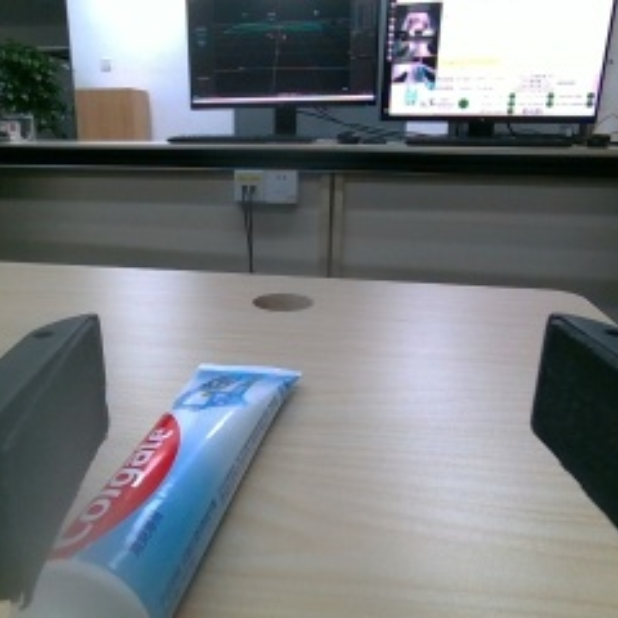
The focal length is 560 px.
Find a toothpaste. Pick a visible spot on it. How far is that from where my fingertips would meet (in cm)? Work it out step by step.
Where the fingertips would meet: pixel (316, 341), depth ≈ 11.2 cm
Toothpaste: pixel (178, 464), depth ≈ 18.5 cm
Ahead = object depth - fingertip depth = 18.5 - 11.2 = 7.3 cm
Right of the fingertips ≈ -4.0 cm
Down from the fingertips ≈ 4.5 cm
Total distance = √(ahead² + right² + down²) = √(7.3² + (-4.0)² + 4.5²) = 9.5 cm
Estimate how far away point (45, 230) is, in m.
1.65
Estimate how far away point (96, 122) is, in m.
2.70
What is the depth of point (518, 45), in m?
1.54
